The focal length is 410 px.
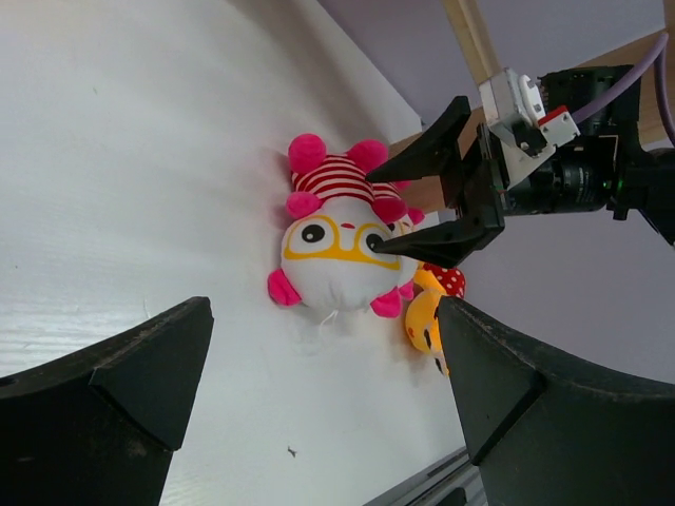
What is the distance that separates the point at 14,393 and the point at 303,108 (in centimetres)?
50.4

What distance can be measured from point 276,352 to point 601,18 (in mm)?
839

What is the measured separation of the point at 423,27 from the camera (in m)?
0.730

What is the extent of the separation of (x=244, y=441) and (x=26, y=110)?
0.271 metres

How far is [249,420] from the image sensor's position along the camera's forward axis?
1.091ft

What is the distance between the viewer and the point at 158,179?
31.5 centimetres

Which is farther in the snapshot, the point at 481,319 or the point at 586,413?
the point at 481,319

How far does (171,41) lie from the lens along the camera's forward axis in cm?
36.0

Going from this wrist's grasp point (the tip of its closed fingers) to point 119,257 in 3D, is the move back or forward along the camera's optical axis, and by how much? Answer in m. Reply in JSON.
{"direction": "forward", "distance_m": 0.125}

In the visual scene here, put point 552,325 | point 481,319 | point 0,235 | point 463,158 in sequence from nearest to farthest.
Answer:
point 481,319
point 0,235
point 463,158
point 552,325

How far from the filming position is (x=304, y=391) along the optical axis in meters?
0.396

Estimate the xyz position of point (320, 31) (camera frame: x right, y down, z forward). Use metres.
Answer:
(-0.031, -0.346, 0.622)

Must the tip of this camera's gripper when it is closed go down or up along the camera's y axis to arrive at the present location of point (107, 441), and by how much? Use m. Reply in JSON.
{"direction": "down", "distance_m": 0.021}

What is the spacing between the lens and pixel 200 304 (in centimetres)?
14.0

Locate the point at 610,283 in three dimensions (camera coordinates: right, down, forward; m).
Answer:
(0.489, 0.044, 0.741)

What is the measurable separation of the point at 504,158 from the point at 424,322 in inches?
11.80

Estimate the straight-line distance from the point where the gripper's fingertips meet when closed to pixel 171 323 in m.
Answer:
0.054

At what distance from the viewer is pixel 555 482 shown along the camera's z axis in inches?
2.85

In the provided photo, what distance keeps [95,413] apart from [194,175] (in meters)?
0.294

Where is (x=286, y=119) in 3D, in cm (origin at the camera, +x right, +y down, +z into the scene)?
(-6.3, -16.4, 48.3)

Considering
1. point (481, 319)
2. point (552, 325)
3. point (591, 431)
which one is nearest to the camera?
point (591, 431)

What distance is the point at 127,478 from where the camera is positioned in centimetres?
9.1

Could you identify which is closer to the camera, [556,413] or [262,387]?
[556,413]

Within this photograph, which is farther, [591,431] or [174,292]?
[174,292]

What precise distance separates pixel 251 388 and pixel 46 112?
0.801 ft

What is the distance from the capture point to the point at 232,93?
1.355ft

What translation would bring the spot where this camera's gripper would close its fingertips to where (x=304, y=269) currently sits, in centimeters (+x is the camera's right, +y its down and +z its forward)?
(-2.7, -0.7, 23.1)
